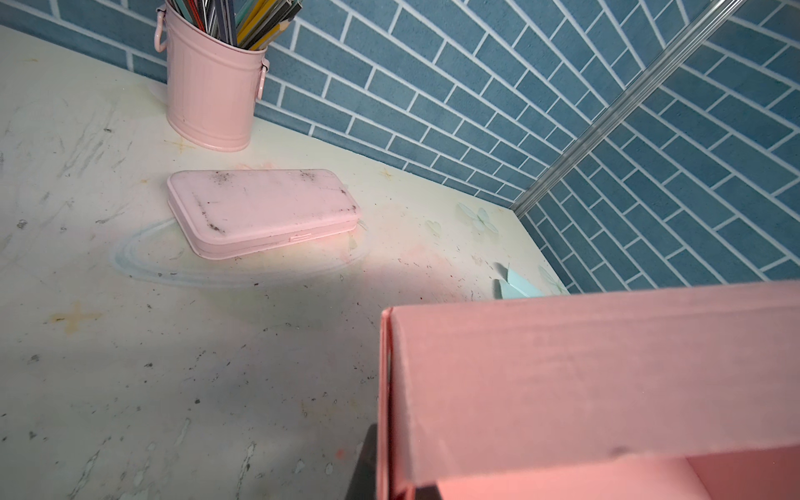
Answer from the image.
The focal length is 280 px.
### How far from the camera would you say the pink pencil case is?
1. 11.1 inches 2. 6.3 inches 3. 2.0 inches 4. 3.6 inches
1.

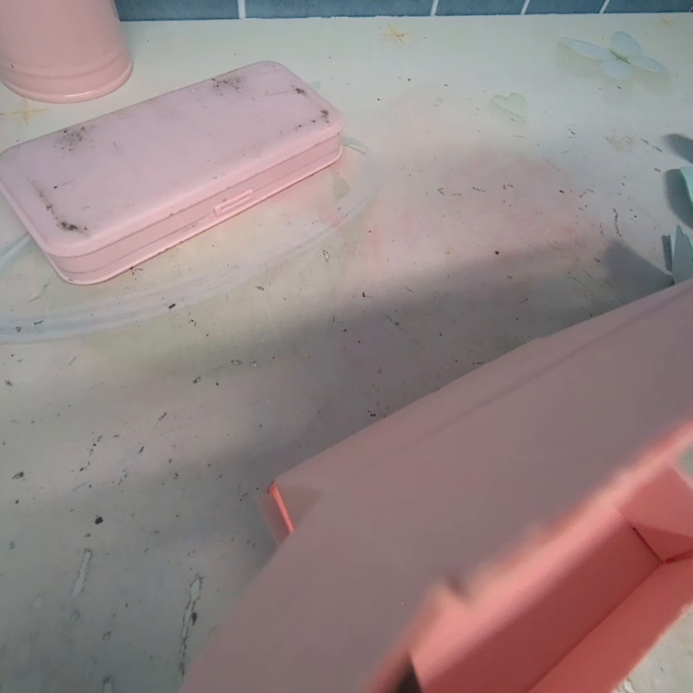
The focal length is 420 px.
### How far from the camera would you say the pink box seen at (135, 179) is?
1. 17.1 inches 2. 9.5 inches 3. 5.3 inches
2.

